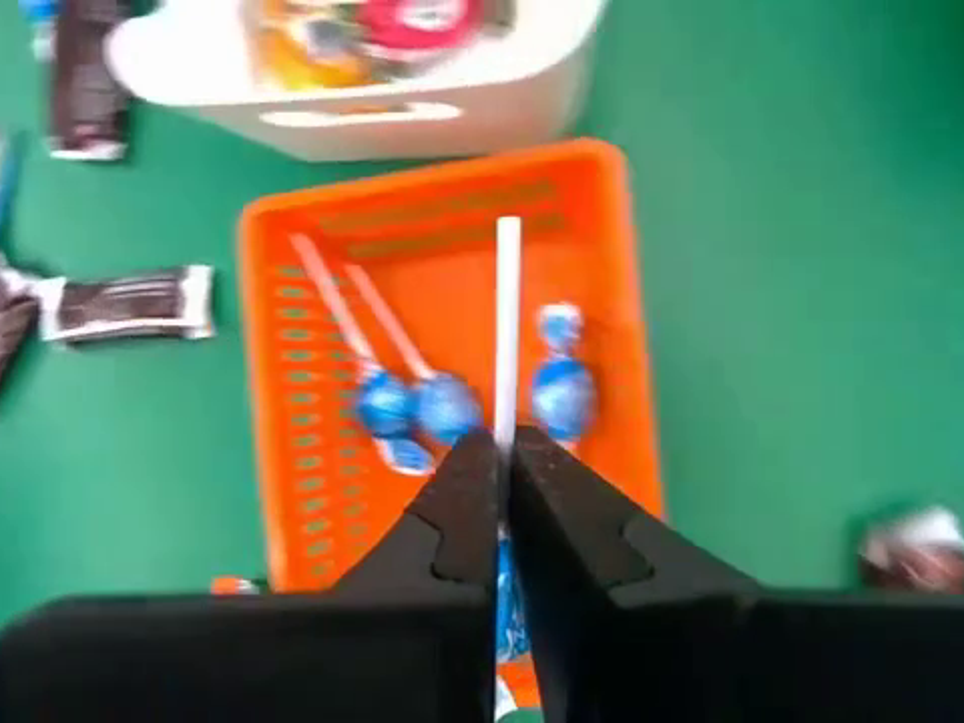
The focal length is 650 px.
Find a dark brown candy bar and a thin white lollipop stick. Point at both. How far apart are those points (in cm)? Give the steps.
Dark brown candy bar: at (151, 304), depth ≈ 26.4 cm
Thin white lollipop stick: at (358, 274), depth ≈ 24.5 cm
Gap across the image ≈ 8.7 cm
Depth gap = 26.4 − 24.5 = 1.9 cm
Total distance = √(gap across the image² + depth gap²) = √(8.7² + 1.9²) = 8.9 cm
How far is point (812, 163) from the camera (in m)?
0.213
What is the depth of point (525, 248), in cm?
23.2
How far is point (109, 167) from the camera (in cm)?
28.4
